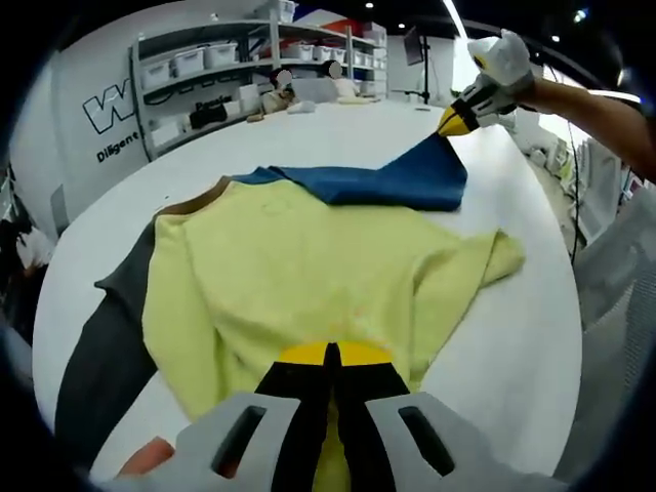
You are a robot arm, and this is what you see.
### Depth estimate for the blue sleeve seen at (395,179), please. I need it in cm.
26.3

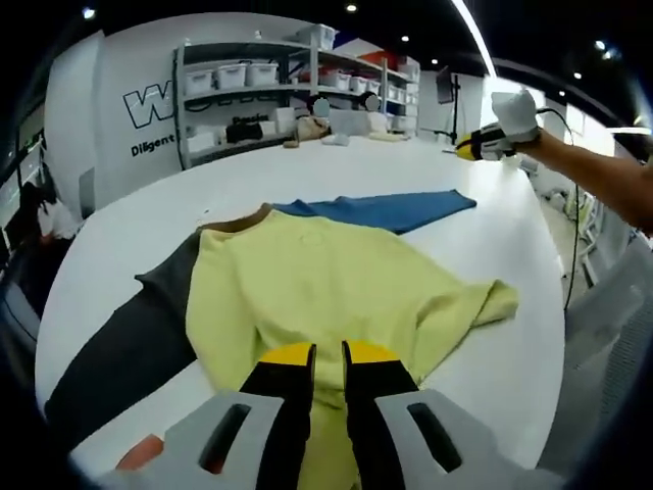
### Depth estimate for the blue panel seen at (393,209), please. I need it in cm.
36.6

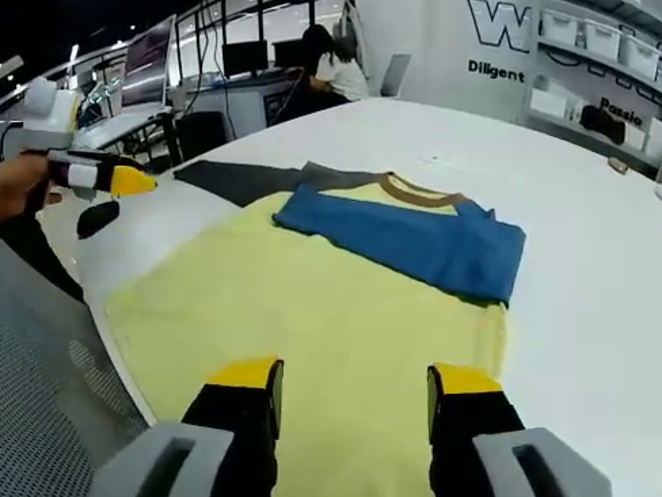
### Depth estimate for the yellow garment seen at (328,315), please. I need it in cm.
24.4

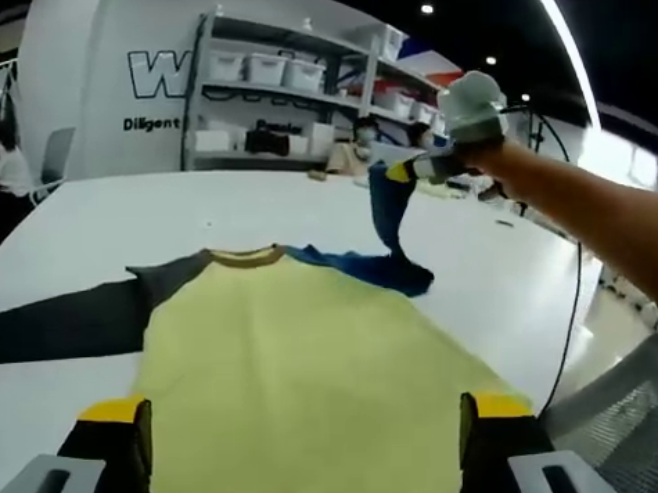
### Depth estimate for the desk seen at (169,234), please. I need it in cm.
47.4

